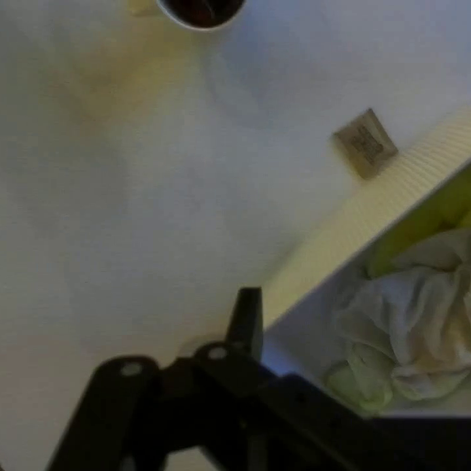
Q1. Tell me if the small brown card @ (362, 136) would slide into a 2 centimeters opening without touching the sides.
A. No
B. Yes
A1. A

